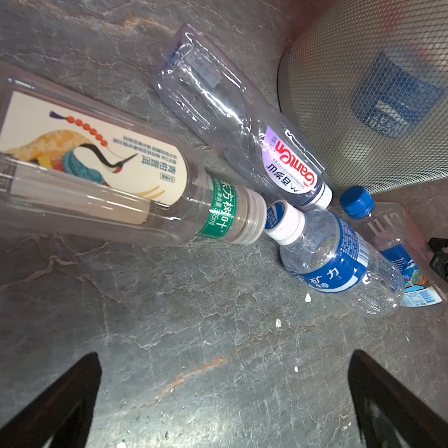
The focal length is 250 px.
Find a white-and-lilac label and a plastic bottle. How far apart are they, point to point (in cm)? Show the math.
White-and-lilac label: pixel (292, 176), depth: about 20.9 cm
Plastic bottle: pixel (327, 255), depth: about 20.2 cm
Gap across the image: about 6.6 cm
Depth gap = 20.9 - 20.2 = 0.7 cm
Distance = sqrt(gap across the image^2 + depth gap^2) = sqrt(6.6^2 + 0.7^2) = 6.6 cm
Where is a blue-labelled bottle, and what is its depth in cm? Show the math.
Location: (387, 227)
Edge pixels: (359, 186), (433, 304)
Apparent size = sqrt((433 - 359)^2 + (304 - 186)^2) = 139 px
Real size: about 16.0 cm
Distance from the camera = focal length * real size / apparent size = 250 * 16.0 / 139 = 28.8 cm
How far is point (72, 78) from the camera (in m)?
0.172
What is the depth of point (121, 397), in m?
0.153
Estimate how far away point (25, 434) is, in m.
0.061
